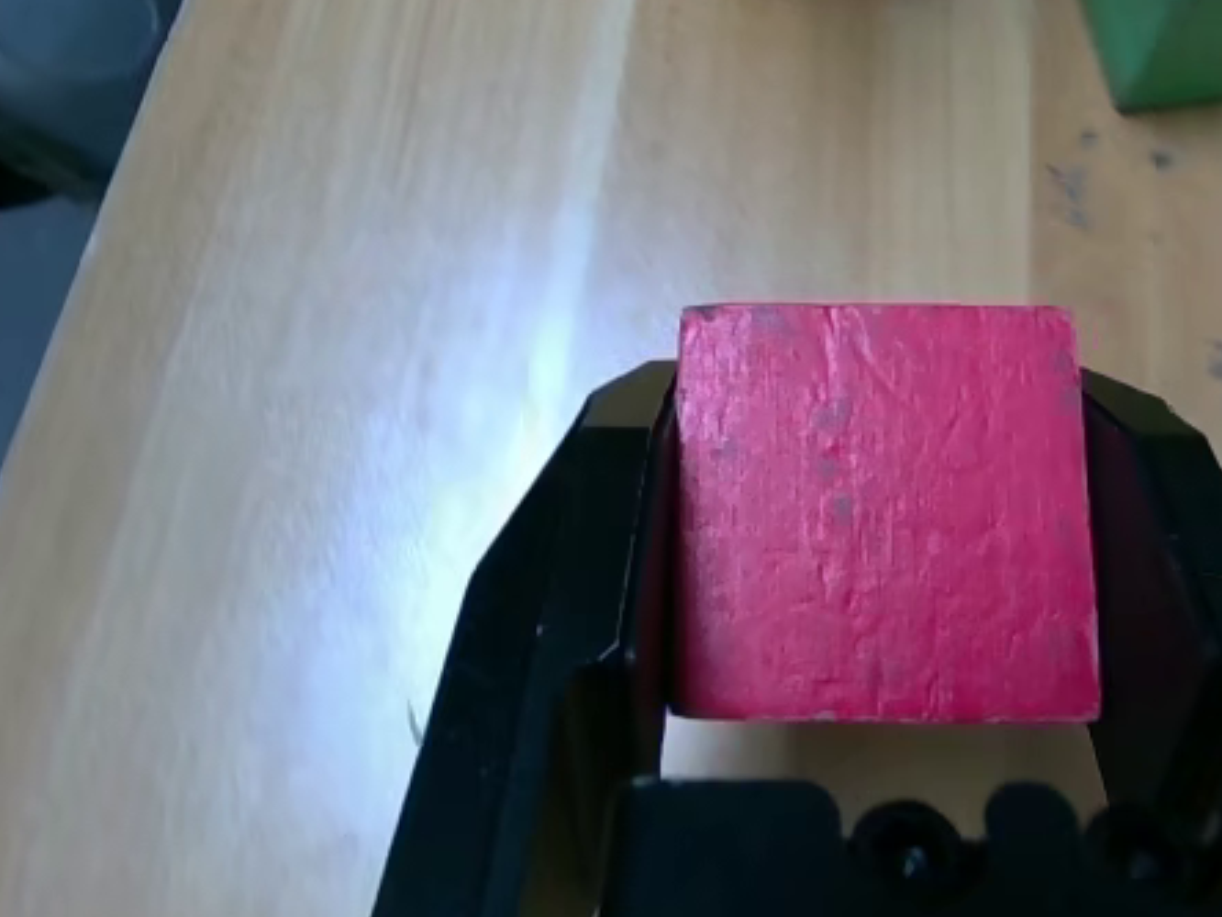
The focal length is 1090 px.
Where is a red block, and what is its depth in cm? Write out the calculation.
Pixel: (884, 502)
Edge pixels: (886, 307), (886, 720)
Size in pixels = 720 − 307 = 413 px
True size ≈ 4.1 cm
Distance from the camera = focal length × true size / size in pixels = 1090 × 4.1 / 413 = 10.8 cm
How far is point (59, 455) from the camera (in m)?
0.172
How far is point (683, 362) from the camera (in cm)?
11.3
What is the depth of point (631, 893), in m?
0.060
